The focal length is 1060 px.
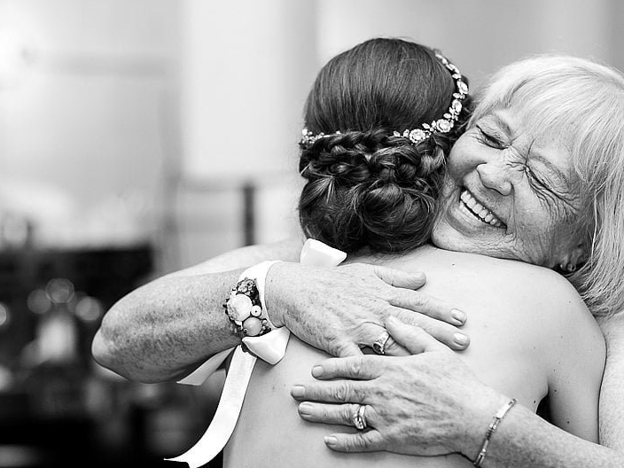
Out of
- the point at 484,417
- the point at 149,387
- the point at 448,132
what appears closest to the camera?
the point at 484,417

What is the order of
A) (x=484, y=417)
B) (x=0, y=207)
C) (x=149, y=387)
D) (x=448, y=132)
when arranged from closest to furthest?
(x=484, y=417) → (x=448, y=132) → (x=149, y=387) → (x=0, y=207)

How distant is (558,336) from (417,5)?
10.0ft

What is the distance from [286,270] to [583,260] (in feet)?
1.44

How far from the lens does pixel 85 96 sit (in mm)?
6251

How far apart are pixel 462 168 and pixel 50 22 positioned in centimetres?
512

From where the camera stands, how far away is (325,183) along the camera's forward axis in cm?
151

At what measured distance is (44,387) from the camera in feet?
14.9

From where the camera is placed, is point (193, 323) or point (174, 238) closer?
point (193, 323)

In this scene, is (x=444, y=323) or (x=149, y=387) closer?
(x=444, y=323)

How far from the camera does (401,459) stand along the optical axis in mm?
1363

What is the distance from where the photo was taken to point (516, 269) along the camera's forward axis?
57.6 inches

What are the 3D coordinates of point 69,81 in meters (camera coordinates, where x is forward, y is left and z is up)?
(6.20, 1.43, 0.90)

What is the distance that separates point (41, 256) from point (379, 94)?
3.99 metres

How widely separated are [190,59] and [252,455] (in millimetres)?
2093

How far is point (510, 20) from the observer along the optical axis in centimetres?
425

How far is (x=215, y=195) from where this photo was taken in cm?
605

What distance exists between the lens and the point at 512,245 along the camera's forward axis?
152 cm

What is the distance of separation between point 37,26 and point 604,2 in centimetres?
346

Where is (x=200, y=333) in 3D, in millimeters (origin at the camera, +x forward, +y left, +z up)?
(1594, 168, -150)

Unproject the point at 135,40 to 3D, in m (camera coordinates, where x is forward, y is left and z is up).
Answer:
(6.35, 1.06, 1.17)

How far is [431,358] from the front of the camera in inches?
53.4
